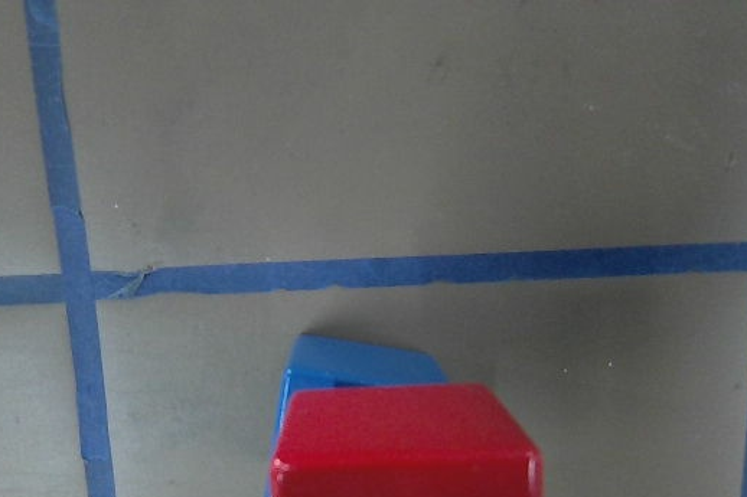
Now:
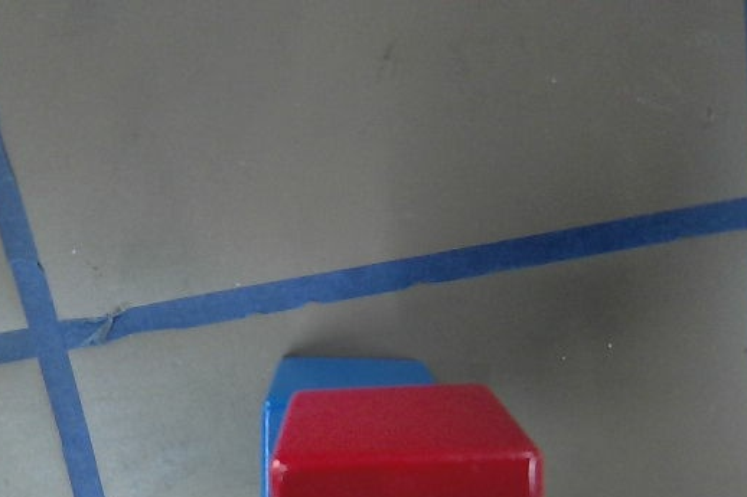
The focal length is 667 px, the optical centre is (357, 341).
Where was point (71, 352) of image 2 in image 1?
[98, 302]
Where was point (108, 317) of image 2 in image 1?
[140, 274]
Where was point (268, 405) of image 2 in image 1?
[288, 373]
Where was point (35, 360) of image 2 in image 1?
[62, 306]
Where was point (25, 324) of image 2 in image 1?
[58, 270]
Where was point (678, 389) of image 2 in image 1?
[668, 414]
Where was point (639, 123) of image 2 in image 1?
[665, 158]
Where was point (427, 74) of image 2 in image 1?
[474, 85]
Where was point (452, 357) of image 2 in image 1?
[460, 356]
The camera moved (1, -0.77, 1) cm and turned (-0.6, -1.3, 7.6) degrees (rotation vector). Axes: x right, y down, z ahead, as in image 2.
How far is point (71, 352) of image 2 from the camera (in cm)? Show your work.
Same point in image 1: (98, 302)
Lens distortion: small
With the camera's turn undone = (98, 302) rotated by (0.6, 1.3, -7.6) degrees = (112, 329)
Disparity in x = 112 - 71 = 41 px
Pixels from centre = 112 - 357 = -245 px
Depth = (focal length · move right - pixels from centre · move ahead) / disparity = (667 · 1 - (-245) · 1) / 41 = (667 - (-245)) / 41 = 912 / 41 = 22.2 cm
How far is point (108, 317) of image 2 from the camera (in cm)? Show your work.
Same point in image 1: (140, 274)
Lens distortion: small
With the camera's turn undone = (140, 274) rotated by (0.6, 1.3, -7.6) degrees = (149, 296)
Disparity in x = 149 - 108 = 41 px
Pixels from centre = 149 - 357 = -208 px
Depth = (focal length · move right - pixels from centre · move ahead) / disparity = (667 · 1 - (-208) · 1) / 41 = (667 - (-208)) / 41 = 875 / 41 = 21.3 cm
